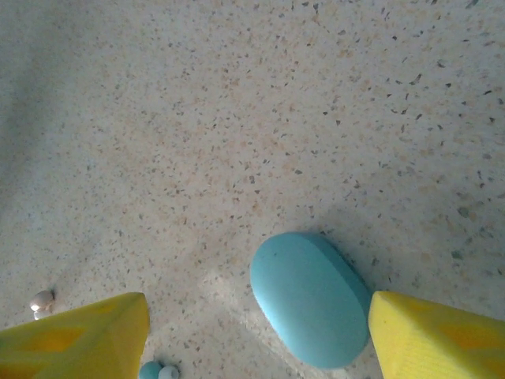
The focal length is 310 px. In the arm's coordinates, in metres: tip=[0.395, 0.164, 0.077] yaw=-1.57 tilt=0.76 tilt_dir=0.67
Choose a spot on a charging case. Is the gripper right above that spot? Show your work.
Charging case: pixel (309, 298)
Spot straight below the gripper: (307, 285)
Error right in the picture ≈ 0.000 m
Error up in the picture ≈ -0.006 m
Picture right, in the arm's axes = (cos(yaw), sin(yaw)) = (cos(-1.57), sin(-1.57)) = (0.001, -1.000)
Picture up, in the arm's axes = (-sin(yaw), cos(yaw)) = (1.000, 0.001)
Move = error right * picture right + error up * picture up = 0.000 * (0.001, -1.000) + (-0.006) * (1.000, 0.001) = (-0.006, 0.000) m
Target = tip + move = (0.395, 0.164) + (-0.006, 0.000) = (0.389, 0.164) m
Distance to move = sqrt((-0.006)^2 + 0.000^2) = 0.006 m
Lined up (within 0.02 m)? 0.006 < 0.02, so yes
